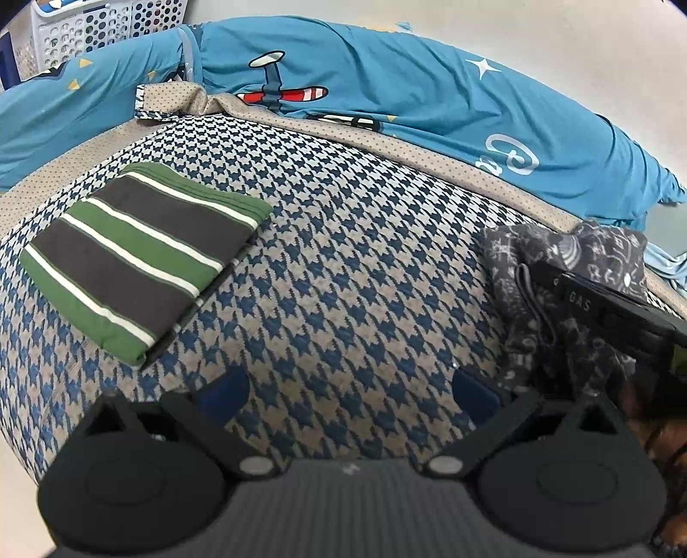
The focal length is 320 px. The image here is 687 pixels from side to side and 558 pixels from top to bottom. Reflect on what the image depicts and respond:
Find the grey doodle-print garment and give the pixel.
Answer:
(515, 274)

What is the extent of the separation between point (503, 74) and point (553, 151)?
127mm

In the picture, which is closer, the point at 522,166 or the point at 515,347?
the point at 515,347

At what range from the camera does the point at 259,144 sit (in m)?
0.376

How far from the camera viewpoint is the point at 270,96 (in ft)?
1.401

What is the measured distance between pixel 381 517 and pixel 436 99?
45.1 cm

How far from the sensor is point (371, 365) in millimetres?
217

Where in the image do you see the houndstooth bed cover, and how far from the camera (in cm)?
(343, 266), 26.8 cm

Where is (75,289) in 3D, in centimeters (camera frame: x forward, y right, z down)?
(17.5, -20.8, -0.5)

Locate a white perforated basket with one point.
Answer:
(107,25)

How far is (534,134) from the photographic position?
339 millimetres

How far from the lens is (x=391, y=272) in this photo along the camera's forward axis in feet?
0.897

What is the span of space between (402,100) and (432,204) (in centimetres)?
17.0

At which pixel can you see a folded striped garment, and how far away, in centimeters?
(142,257), 20.6 centimeters

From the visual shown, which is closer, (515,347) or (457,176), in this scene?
(515,347)

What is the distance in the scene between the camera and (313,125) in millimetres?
408

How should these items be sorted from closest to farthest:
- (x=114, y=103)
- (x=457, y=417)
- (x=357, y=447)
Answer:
(x=357, y=447) < (x=457, y=417) < (x=114, y=103)

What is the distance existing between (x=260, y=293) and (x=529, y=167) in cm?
37.7

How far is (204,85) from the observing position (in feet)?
1.456

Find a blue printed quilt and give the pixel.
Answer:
[386,94]

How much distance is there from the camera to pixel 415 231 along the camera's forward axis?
1.017ft

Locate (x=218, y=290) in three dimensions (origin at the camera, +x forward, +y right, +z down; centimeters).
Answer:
(23.4, -10.3, -0.4)
